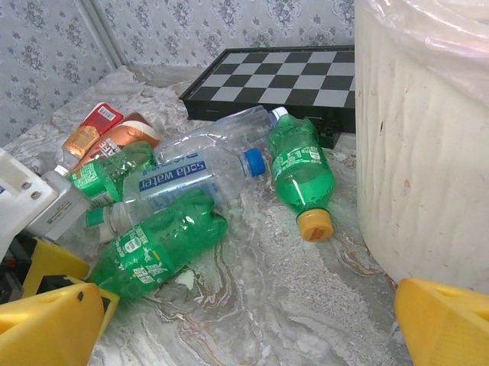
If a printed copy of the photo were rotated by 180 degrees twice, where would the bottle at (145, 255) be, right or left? Left.
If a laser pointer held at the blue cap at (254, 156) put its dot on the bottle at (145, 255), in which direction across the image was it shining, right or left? Left.
